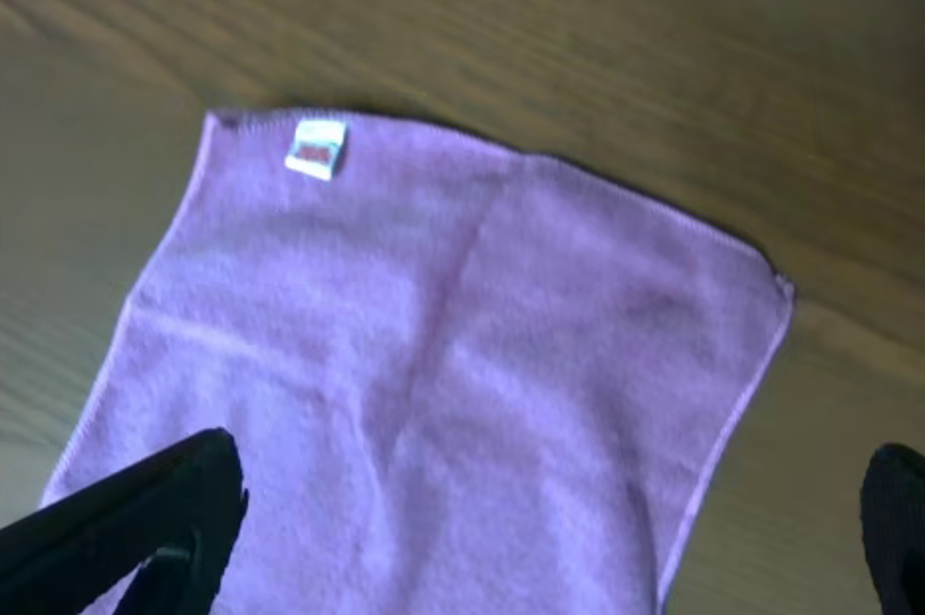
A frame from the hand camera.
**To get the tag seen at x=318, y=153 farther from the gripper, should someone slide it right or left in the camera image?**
Left

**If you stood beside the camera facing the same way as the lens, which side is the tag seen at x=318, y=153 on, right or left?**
Left

